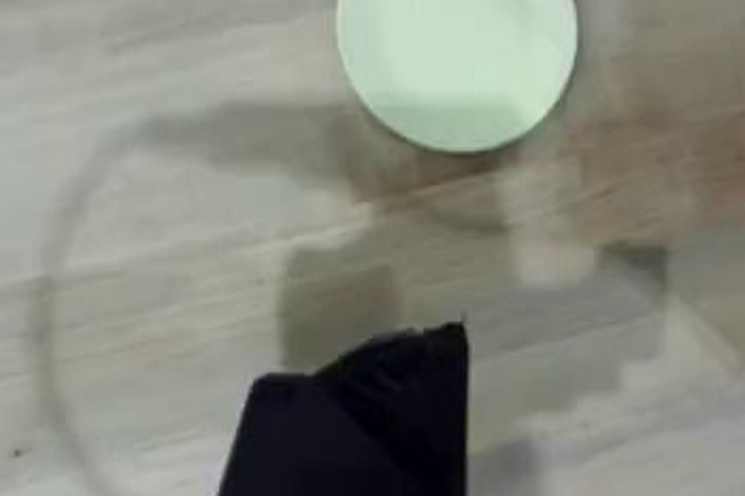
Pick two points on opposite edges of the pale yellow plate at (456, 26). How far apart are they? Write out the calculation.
Actual size ≈ 11.6 cm
Edges: (335, 27), (577, 27)
Size in pixels = 577 − 335 = 242 px
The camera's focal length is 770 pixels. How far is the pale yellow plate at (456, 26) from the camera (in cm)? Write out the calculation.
Distance = focal length × actual size ÷ size in pixels = 770 × 11.6 ÷ 242 = 36.9 cm
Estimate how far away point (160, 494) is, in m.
0.373
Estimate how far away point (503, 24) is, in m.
0.372
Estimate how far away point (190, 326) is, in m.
0.366
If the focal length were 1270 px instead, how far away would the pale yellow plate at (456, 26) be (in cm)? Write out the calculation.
Distance = focal length × actual size ÷ size in pixels = 1270 × 11.6 ÷ 242 = 60.9 cm
